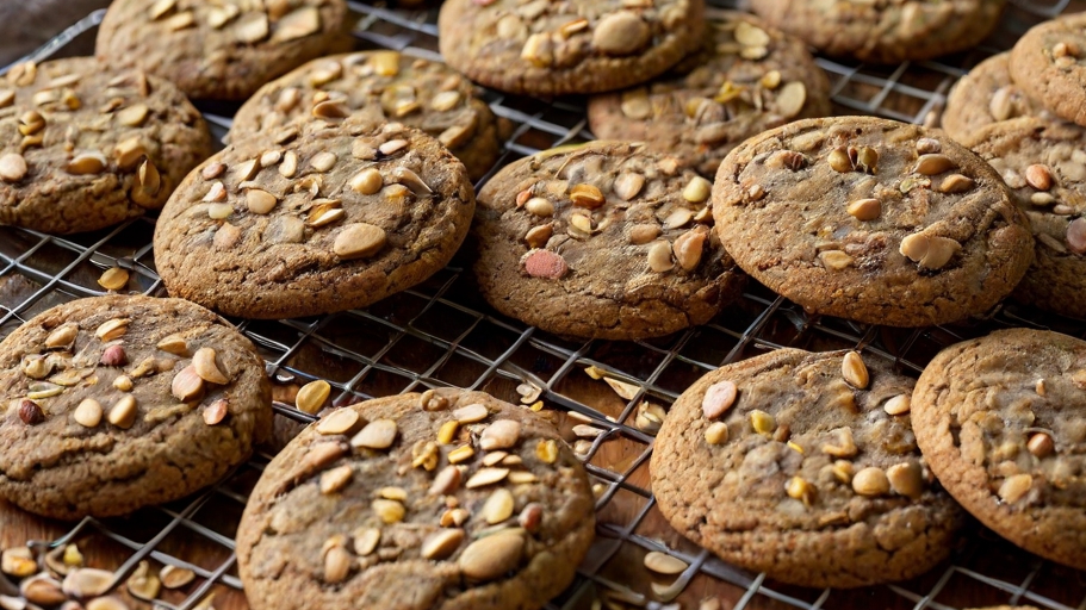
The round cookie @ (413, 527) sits 0.470 m from the camera.
